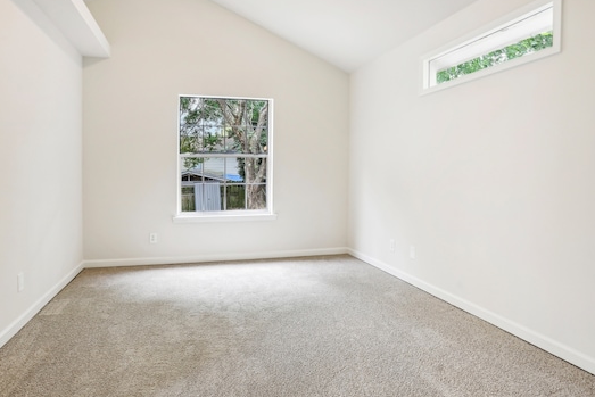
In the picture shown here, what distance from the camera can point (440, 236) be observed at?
131 inches

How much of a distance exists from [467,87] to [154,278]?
3426 mm

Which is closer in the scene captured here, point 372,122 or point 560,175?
point 560,175

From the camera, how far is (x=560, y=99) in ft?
7.56

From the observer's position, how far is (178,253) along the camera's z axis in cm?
432

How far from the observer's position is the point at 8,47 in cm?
223

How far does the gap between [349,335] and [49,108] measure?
305 cm

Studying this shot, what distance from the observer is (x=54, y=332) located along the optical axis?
2.38 meters

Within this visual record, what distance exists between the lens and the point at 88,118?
3878 millimetres

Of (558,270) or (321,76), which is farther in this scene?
(321,76)

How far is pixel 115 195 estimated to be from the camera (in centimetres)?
402

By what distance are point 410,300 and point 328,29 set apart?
115 inches

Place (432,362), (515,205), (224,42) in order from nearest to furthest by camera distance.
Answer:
(432,362), (515,205), (224,42)

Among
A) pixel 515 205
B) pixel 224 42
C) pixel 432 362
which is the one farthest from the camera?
pixel 224 42

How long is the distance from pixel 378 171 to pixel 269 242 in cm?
164

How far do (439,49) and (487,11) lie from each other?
1.68 ft

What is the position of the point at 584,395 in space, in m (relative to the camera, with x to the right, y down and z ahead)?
(1.42, 0.98, 1.93)

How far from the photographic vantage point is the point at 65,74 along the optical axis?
3302 mm

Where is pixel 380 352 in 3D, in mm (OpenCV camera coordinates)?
(503, 942, 2277)

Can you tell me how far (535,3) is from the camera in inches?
95.6

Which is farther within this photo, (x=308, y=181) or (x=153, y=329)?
(x=308, y=181)

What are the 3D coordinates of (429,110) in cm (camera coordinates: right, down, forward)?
(122, -82, 343)

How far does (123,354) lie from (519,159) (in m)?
2.88
